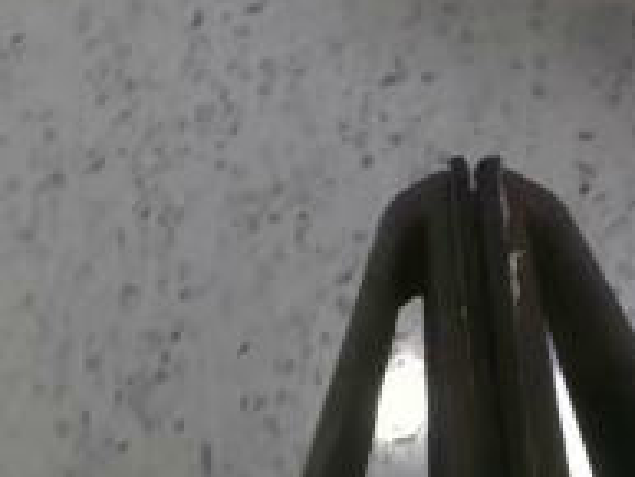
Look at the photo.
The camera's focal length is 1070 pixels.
camera range to pixel [363, 113] (metres) = 0.25
Euclidean pixel [363, 113]–pixel [297, 429] (metres) = 0.08
spatial distance pixel [129, 416] to pixel [54, 152] (metres) = 0.07
camera-to-pixel [129, 416] distance (metres) = 0.28
range to pixel [320, 291] (metres) = 0.26
pixel [297, 429] depth value (metres) = 0.27
pixel [54, 152] camera range (metres) = 0.27
pixel [123, 133] depth estimate (metres) = 0.27
